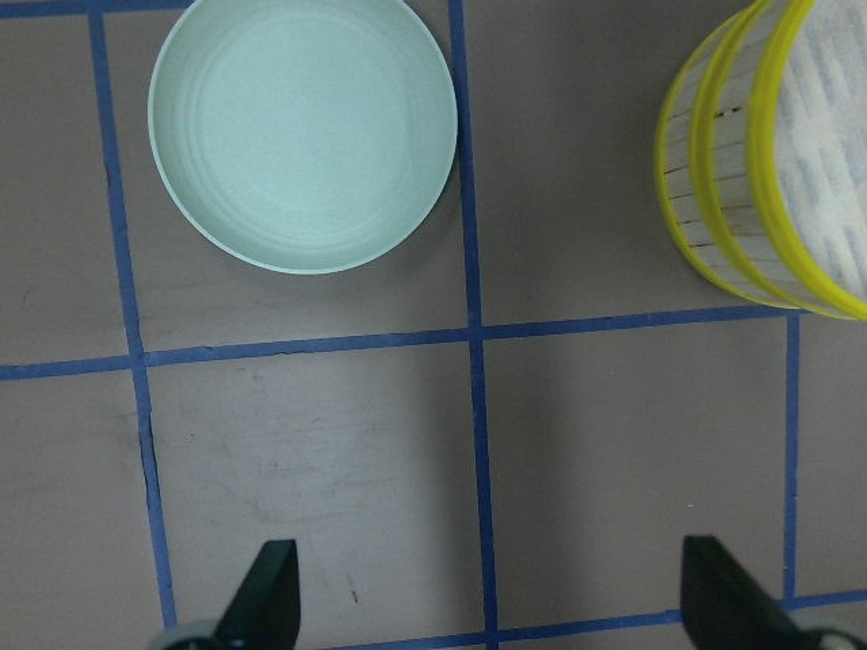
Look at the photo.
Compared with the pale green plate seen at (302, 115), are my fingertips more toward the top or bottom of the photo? bottom
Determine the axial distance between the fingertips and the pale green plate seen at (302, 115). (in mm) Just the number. 288
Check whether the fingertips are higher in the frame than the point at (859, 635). yes
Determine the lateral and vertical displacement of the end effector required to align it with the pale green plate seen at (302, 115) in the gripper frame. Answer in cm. left by 10.5 / up by 17.3
